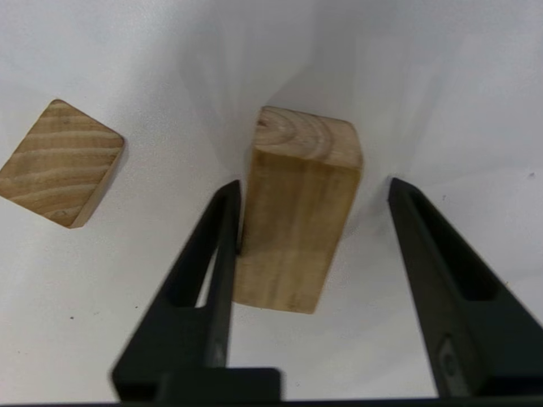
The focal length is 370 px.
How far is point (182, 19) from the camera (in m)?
0.102
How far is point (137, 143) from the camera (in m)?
0.126
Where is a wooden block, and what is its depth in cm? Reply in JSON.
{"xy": [306, 168], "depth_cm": 10.4}
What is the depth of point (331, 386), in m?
0.212
